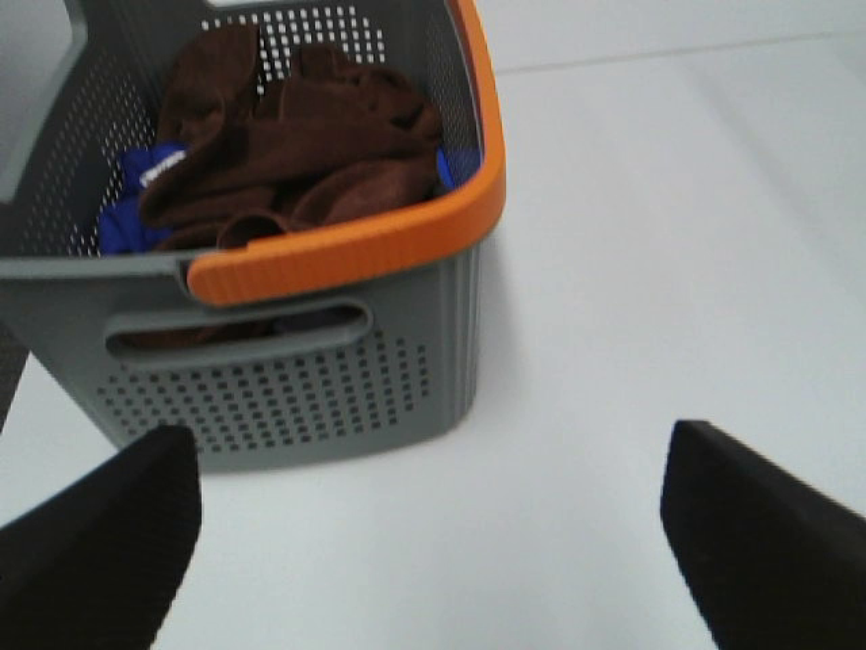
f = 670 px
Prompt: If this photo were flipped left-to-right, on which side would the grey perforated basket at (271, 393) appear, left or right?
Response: right

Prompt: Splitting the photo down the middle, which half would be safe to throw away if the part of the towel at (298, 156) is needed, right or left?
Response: right

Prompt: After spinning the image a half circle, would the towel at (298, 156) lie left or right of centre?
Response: right

